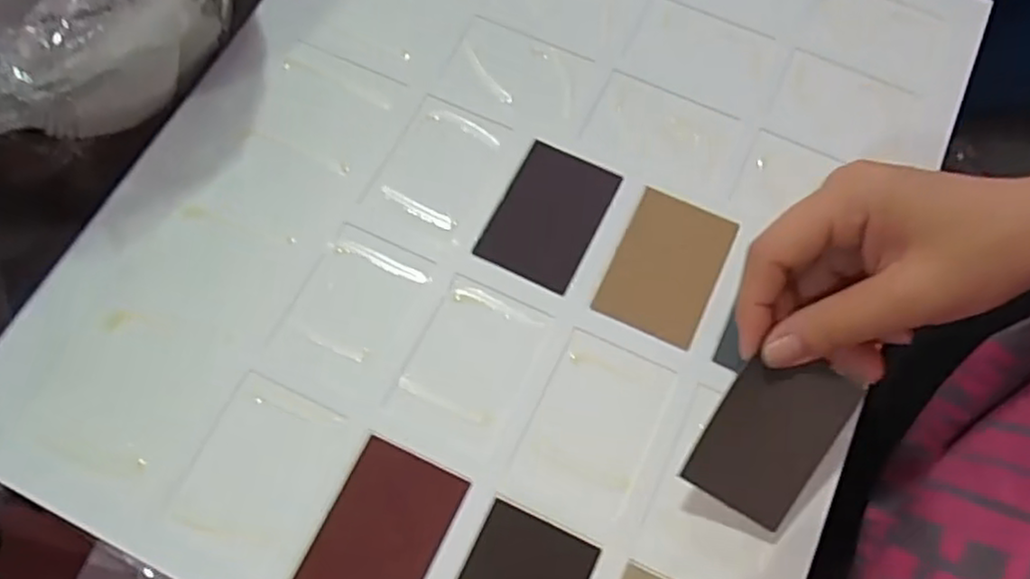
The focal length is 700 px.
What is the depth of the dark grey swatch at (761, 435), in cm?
27.8
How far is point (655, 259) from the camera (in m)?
0.327
